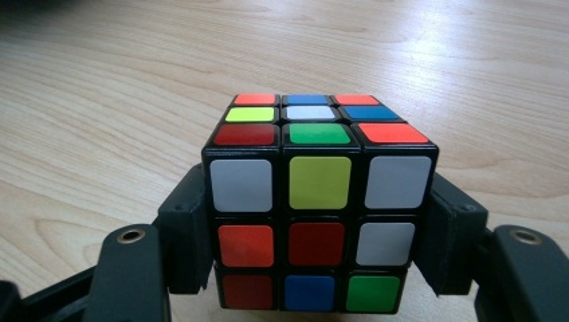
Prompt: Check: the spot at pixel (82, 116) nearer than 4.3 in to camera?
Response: no

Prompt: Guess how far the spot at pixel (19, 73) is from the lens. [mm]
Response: 203 mm

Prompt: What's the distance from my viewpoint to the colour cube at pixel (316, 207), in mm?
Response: 72 mm

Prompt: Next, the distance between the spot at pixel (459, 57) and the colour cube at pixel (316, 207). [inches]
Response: 8.0 in

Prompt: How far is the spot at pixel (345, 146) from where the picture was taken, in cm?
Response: 6.8 cm

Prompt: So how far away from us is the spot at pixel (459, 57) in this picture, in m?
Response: 0.212 m

